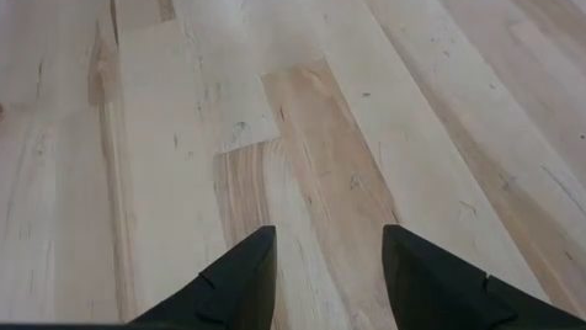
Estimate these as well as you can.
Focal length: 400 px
How far is the spot at pixel <257, 19> away from the spot at pixel <21, 297> in inches?
8.5 inches
What's the range from the camera to the spot at pixel <537, 35> in inches?
9.8 inches
Which is further into the scene, the spot at pixel <150, 277> or the spot at pixel <73, 128>?
the spot at pixel <73, 128>
In this image, which is closer: the spot at pixel <21, 297> or the spot at pixel <40, 11>?
the spot at pixel <21, 297>
what's the gap in depth from the spot at pixel <170, 189> to the spot at pixel <257, 19>
Measure in inches.
2.5 inches
